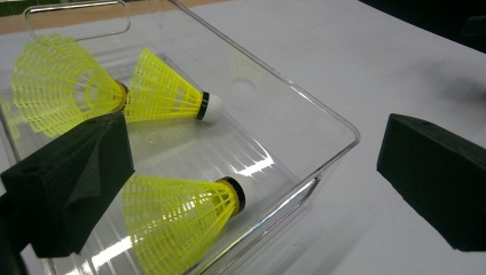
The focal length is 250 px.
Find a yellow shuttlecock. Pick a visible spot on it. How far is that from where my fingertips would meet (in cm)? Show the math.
Where the fingertips would meet: at (254, 126), depth ≈ 10.8 cm
Yellow shuttlecock: at (67, 89), depth ≈ 18.9 cm
Ahead = object depth - fingertip depth = 18.9 - 10.8 = 8.1 cm
Right of the fingertips ≈ -14.0 cm
Down from the fingertips ≈ -3.2 cm
Distance = √(ahead² + right² + down²) = √(8.1² + (-14.0)² + (-3.2)²) = 16.5 cm
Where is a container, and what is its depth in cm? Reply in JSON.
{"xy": [277, 140], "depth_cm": 21.8}
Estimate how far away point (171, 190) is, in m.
0.148
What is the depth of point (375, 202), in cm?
21.1
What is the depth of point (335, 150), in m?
0.170
